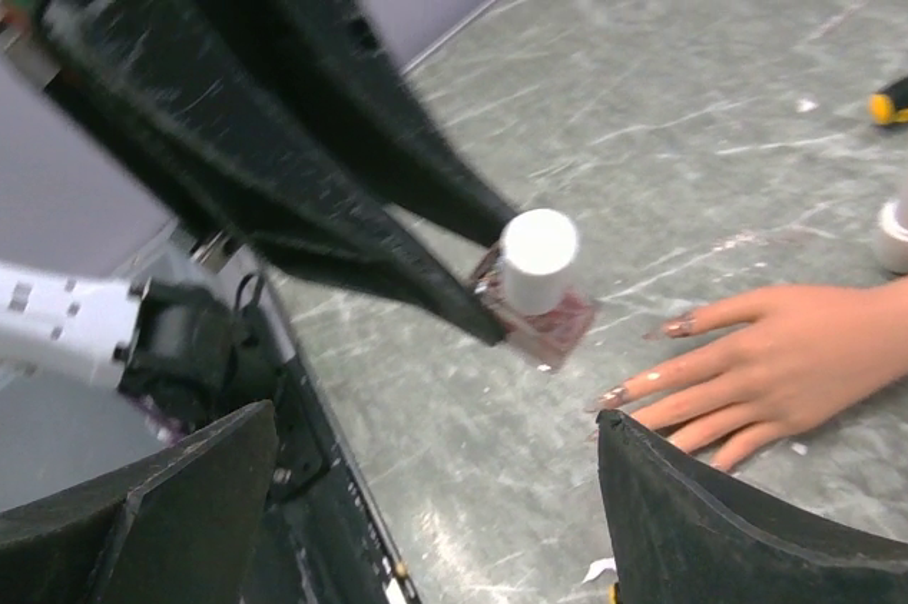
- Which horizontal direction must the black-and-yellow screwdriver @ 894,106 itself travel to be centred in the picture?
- left
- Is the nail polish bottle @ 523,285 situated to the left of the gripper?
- no
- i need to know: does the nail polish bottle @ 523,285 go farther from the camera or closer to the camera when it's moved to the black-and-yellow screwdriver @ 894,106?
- farther
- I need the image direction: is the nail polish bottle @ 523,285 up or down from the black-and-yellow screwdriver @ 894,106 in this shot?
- down
